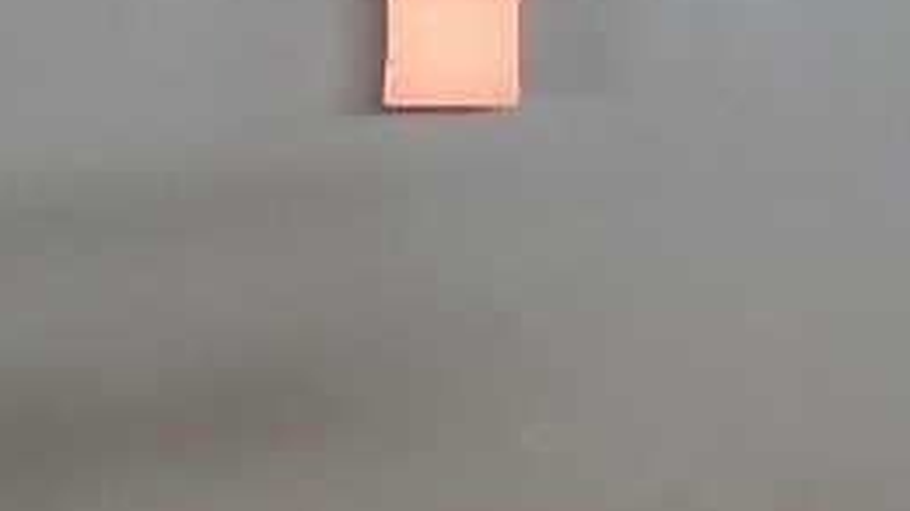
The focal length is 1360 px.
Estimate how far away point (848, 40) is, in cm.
64.1
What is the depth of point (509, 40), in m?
0.61
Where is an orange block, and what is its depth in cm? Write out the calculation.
Pixel: (456, 8)
Edge pixels: (390, 33), (516, 33)
Apparent span = 516 − 390 = 126 px
True span ≈ 5.6 cm
Depth = focal length × true span / apparent span = 1360 × 5.6 / 126 = 60.4 cm
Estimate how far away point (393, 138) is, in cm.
65.0
